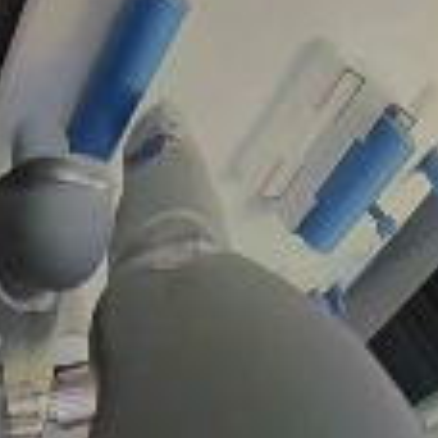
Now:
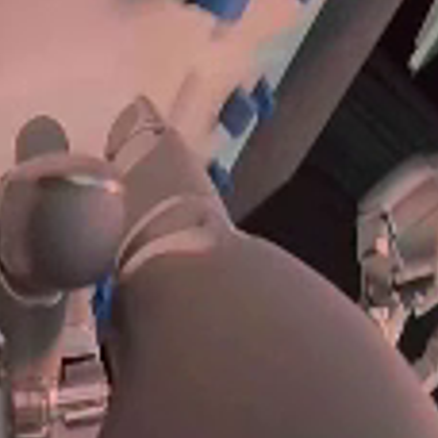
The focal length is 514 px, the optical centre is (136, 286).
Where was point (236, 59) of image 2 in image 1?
[319, 268]
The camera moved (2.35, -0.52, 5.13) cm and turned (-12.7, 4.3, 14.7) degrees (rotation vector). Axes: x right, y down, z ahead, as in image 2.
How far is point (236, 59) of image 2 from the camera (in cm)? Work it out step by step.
Match in image 1: (319, 268)
Lens distortion: too large to triangulate
Depth ≈ 28.3 cm
